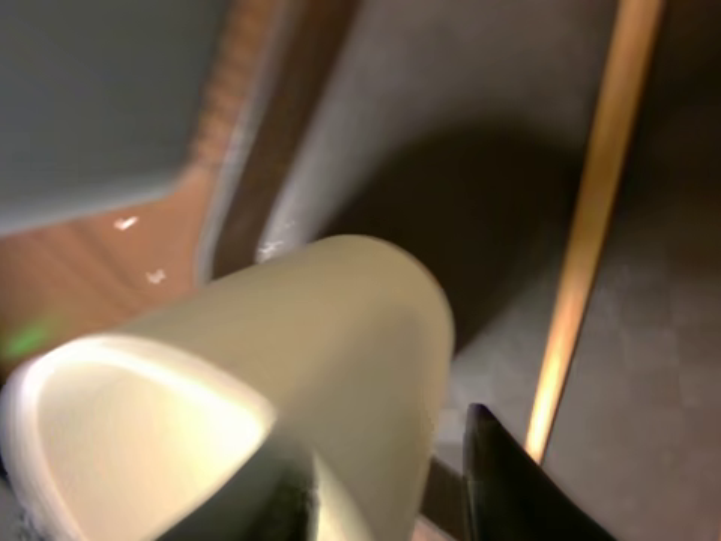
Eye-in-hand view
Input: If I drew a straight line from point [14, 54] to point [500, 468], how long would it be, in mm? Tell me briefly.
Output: Roughly 117 mm.
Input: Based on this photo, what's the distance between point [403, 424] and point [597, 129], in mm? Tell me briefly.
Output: About 80 mm, straight-line.
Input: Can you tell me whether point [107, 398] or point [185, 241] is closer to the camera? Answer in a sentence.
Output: Point [107, 398] is closest.
